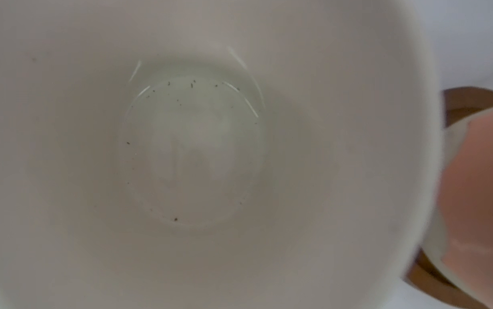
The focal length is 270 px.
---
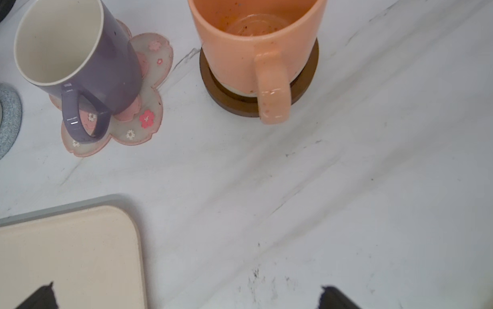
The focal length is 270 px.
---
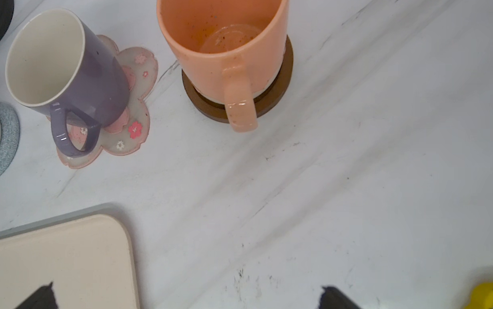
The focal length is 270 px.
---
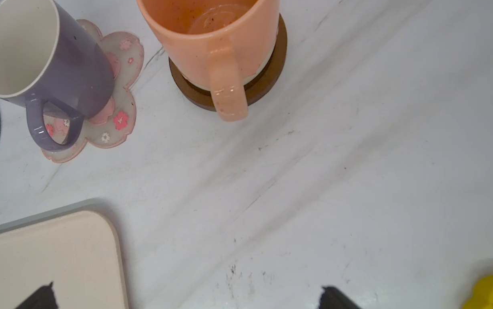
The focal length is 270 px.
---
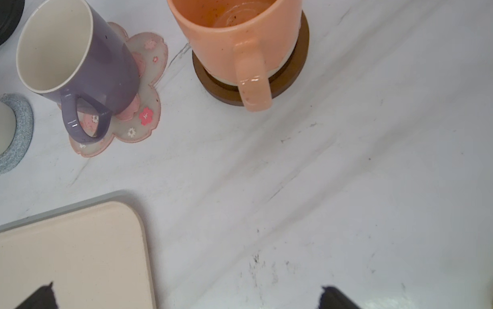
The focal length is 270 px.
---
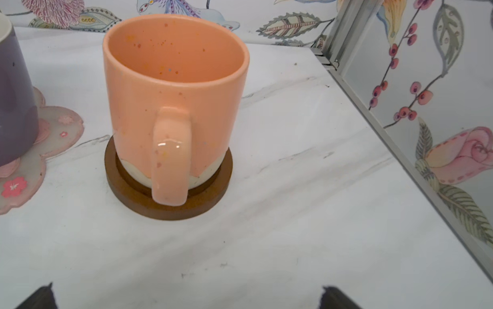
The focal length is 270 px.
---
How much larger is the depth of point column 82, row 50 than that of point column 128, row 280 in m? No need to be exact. 0.16 m
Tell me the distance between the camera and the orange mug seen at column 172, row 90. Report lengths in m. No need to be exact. 0.13 m
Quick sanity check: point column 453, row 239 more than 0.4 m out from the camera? no
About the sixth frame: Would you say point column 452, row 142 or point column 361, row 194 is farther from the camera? point column 452, row 142
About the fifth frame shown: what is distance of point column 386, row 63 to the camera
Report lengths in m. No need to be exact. 0.25 m
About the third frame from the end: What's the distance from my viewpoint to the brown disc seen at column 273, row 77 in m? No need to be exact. 0.24 m
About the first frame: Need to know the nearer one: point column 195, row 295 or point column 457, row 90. point column 195, row 295
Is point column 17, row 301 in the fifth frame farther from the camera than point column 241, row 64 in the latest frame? yes
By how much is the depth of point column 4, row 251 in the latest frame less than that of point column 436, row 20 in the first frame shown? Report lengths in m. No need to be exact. 0.05 m
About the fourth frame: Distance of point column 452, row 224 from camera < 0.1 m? no
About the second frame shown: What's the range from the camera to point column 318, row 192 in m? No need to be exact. 0.24 m
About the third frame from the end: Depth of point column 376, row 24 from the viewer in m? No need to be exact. 0.25 m
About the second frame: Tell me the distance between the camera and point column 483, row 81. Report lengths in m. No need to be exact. 0.26 m
